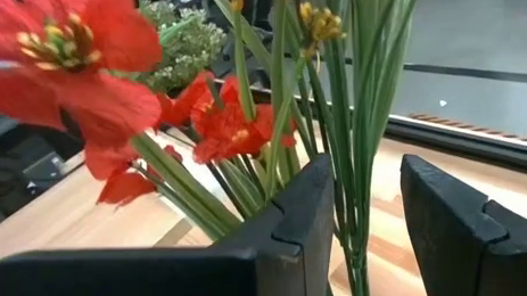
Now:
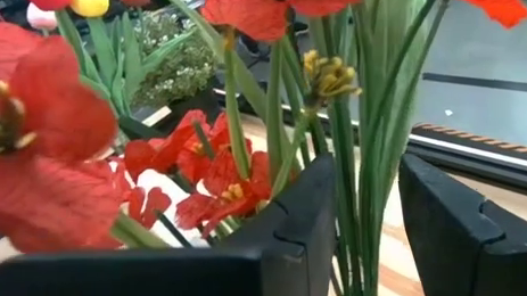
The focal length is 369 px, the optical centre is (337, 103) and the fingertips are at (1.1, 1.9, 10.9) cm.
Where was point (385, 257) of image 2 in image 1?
[375, 227]
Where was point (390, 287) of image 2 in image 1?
[381, 256]
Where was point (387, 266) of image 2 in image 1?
[377, 236]
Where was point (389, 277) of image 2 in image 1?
[380, 245]
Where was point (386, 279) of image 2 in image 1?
[376, 247]
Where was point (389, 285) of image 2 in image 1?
[380, 253]
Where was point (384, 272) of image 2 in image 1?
[374, 241]
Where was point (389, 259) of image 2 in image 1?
[380, 228]
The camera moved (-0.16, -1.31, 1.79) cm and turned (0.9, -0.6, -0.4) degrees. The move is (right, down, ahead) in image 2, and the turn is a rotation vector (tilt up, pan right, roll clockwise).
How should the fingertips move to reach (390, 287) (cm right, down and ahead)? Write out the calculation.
Match in image 1: (381, 256)
Lens distortion: small
Corrected for the turn = (381, 256) rotated by (-0.9, 0.6, 0.4) degrees = (384, 263)
Disparity in y = 263 − 287 = -24 px
Pixels from centre = 263 − 103 = 160 px
Depth = (focal length × move down − pixels from centre × move ahead) ÷ disparity = (369 × (-1.31) − 160 × 1.79) ÷ (-24) = (-483.39 − 286.4) ÷ (-24) = -769.79 ÷ (-24) = 32.1 cm
Right of the camera ≈ 4.7 cm
Down from the camera ≈ 16.2 cm
From the fingertips = (right, down, depth) − fingertips = (4.7, 16.2, 32.1) − (1.1, 1.9, 10.9) = (3.6, 14.3, 21.2) cm
Would the fingertips close on that exact spot? no
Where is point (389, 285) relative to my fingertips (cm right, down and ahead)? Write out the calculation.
Match in image 1: (380, 253)
Lens distortion: small
Corrected for the turn = (380, 253) rotated by (-0.9, 0.6, 0.4) degrees = (383, 260)
Disparity in y = 260 − 285 = -25 px
Pixels from centre = 260 − 103 = 157 px
Depth = (focal length × move down − pixels from centre × move ahead) ÷ disparity = (369 × (-1.31) − 157 × 1.79) ÷ (-25) = (-483.39 − 281.03) ÷ (-25) = -764.42 ÷ (-25) = 30.6 cm
Right of the camera = (x − centre x) × depth ÷ focal length = (389 − 337) × 30.6 ÷ 369 = 4.3 cm
Down from the camera = (y − centre y) × depth ÷ focal length = (285 − 103) × 30.6 ÷ 369 = 15.1 cm
From the fingertips = (right, down, depth) − fingertips = (4.3, 15.1, 30.6) − (1.1, 1.9, 10.9) = (3.2, 13.2, 19.7) cm
Would the fingertips close on that exact spot? no
